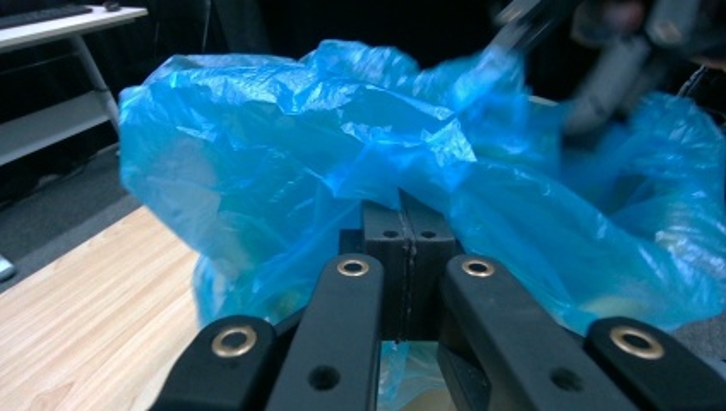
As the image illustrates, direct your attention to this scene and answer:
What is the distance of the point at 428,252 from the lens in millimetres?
87

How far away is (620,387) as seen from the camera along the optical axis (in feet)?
0.179

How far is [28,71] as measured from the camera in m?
1.655

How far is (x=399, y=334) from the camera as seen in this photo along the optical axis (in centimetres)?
9.3

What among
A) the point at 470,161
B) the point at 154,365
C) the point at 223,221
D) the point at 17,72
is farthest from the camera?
the point at 17,72

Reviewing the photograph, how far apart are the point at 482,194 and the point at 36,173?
2.390 metres

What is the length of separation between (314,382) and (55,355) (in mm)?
418

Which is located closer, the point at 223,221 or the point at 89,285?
the point at 223,221

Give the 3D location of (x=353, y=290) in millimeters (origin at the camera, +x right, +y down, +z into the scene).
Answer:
(-2, 16, 69)

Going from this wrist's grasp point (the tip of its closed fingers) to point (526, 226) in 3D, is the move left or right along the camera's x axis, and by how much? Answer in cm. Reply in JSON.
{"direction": "right", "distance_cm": 4.0}

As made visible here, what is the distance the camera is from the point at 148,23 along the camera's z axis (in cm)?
198.7

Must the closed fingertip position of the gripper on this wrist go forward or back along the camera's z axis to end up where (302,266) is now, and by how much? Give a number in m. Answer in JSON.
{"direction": "forward", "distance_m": 0.021}

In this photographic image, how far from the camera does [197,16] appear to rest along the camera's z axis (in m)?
1.949

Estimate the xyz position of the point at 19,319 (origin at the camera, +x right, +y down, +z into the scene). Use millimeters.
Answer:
(-351, 116, 378)

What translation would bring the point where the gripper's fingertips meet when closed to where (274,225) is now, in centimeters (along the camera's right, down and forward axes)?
(-4.2, 0.0, 2.3)

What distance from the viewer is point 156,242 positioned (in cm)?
45.9

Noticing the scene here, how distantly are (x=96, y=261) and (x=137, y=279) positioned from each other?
0.075 meters

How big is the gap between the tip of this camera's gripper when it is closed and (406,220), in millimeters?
17

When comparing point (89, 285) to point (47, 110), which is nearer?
point (89, 285)

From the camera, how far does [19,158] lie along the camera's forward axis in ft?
5.753

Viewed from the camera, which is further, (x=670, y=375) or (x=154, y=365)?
(x=154, y=365)

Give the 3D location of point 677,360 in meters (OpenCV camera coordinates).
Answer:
(0.047, 0.023, 0.055)

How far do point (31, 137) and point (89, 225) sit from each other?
0.497 metres

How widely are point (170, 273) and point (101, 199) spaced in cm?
164.6

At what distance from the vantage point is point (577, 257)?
0.372 ft

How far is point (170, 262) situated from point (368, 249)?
1.360 feet

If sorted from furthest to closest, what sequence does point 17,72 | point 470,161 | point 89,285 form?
1. point 17,72
2. point 89,285
3. point 470,161
